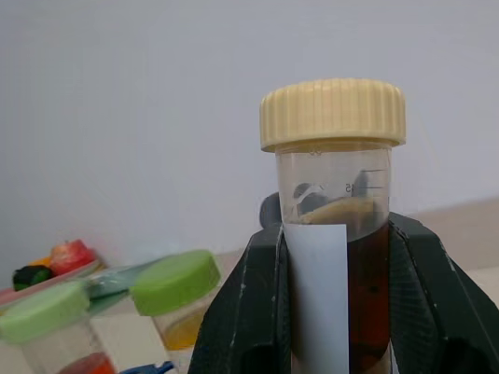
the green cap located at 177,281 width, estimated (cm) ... 3
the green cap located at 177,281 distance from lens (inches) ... 6
